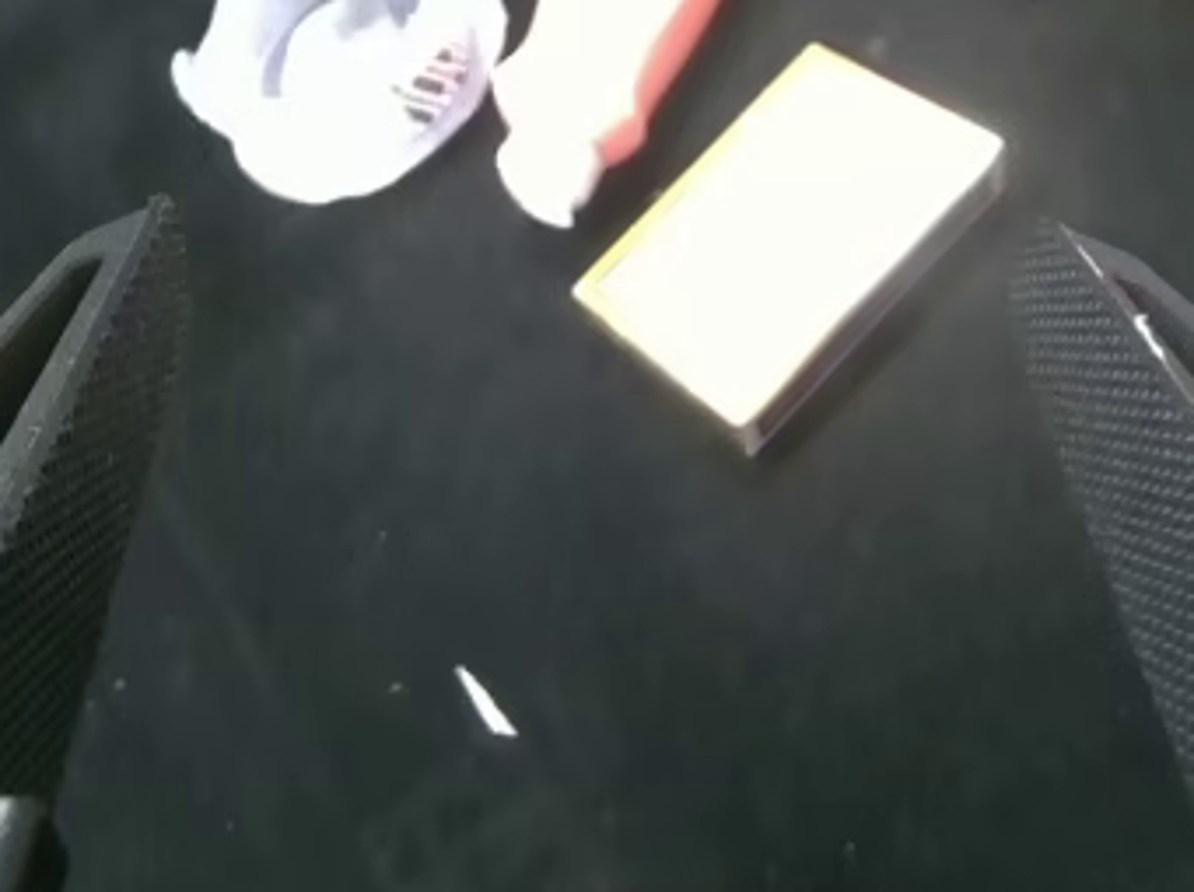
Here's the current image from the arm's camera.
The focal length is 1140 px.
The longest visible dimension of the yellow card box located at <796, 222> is 0.096 metres.
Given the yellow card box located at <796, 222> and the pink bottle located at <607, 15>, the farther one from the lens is the pink bottle.
